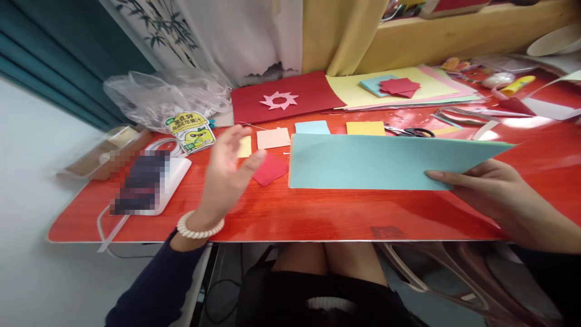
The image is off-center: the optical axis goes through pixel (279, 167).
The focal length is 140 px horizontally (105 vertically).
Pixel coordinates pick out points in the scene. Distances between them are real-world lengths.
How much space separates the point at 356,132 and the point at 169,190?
0.427 m

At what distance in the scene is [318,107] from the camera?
1.291ft

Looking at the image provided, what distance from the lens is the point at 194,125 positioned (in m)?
0.374

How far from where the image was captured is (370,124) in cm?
33.2

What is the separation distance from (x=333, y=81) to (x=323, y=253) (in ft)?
2.174

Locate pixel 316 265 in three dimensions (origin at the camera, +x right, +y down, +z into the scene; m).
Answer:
(0.087, 0.307, 0.339)

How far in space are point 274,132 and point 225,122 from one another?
158 millimetres

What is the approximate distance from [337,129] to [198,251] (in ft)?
1.357

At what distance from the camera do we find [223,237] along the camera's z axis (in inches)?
9.18

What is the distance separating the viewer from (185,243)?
19.0 centimetres

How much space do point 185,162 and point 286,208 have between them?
0.255 meters

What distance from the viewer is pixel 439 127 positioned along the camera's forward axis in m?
0.310

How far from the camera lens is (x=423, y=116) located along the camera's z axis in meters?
0.330

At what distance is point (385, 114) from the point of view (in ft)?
1.163

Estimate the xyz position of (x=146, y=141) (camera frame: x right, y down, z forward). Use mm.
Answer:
(-388, -97, 419)

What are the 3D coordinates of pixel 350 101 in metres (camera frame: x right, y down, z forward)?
(0.191, -0.236, 0.388)

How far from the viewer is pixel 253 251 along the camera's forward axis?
0.895m
